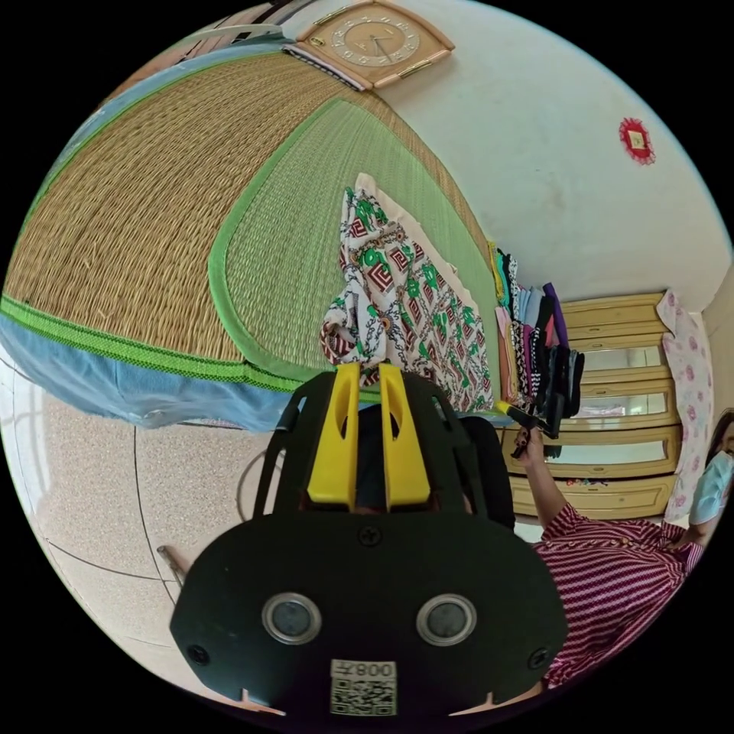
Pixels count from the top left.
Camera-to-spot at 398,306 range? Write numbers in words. Thirty-three centimetres.
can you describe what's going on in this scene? a black gripper with yellow jaws is reaching toward a white patterned cloth with green and dark red designs, laid out on a bed covered with woven mats. a person in a striped shirt and a face mask is off to the right, holding another gripper near a row of folded clothes. there's also a wooden drawer unit on the right, a clock at the top and a red decoration on the pale wall.
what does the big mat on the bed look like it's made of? it looks like woven straw or reed with a green fabric edge.
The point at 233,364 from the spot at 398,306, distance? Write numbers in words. Twenty-five centimetres.
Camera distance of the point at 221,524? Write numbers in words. Sixty-two centimetres.
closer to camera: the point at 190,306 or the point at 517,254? The point at 190,306.
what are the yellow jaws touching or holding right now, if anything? looks like the edge of the patterned cloth
